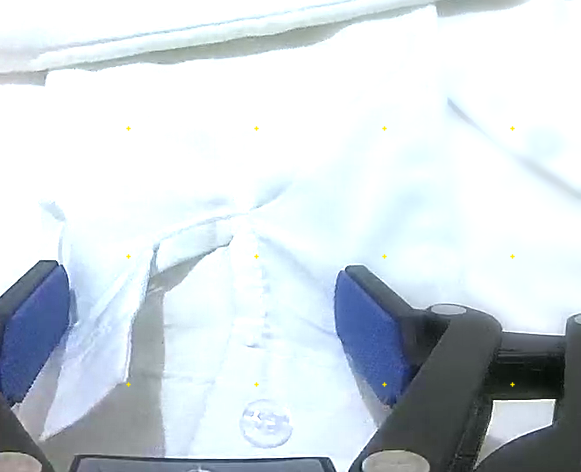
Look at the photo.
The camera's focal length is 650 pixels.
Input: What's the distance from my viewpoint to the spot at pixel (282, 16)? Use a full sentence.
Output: The camera is separated from the spot at pixel (282, 16) by 9 inches.
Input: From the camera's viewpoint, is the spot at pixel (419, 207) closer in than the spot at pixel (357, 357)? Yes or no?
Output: No.
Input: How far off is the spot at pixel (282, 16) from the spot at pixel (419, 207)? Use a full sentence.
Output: The spot at pixel (419, 207) and the spot at pixel (282, 16) sit about 3 inches from each other.
